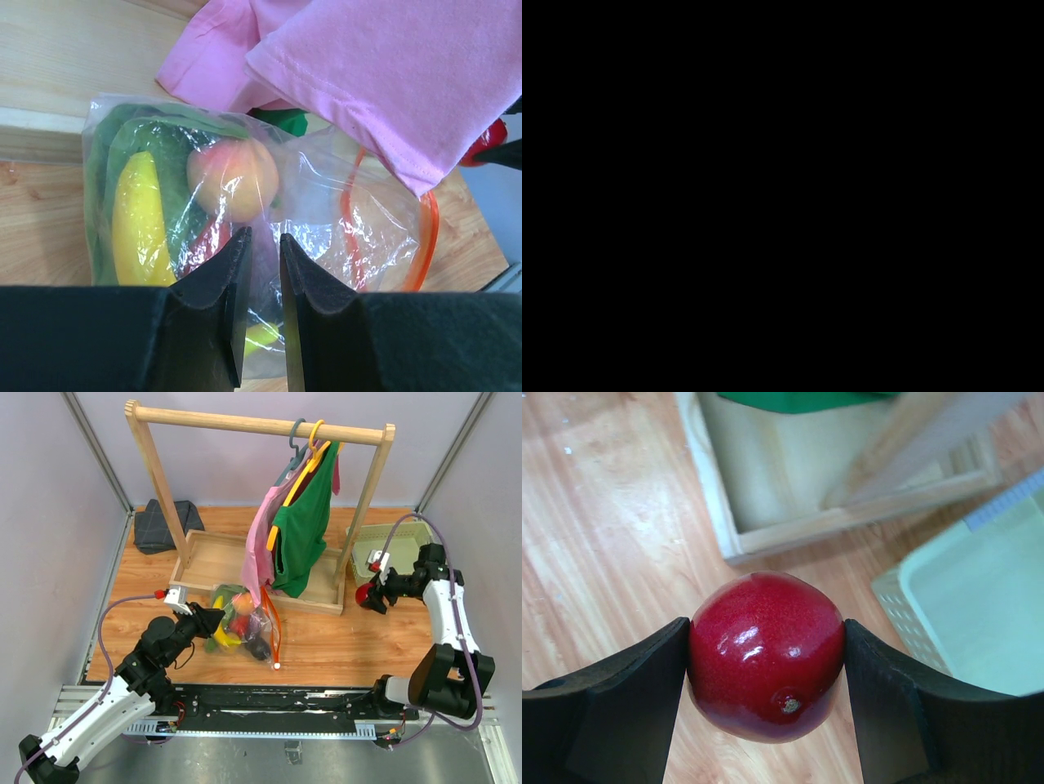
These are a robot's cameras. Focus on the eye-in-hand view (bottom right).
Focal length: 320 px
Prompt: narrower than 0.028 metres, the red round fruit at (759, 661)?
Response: No

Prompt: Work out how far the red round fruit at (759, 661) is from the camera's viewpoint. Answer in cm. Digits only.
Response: 11.4

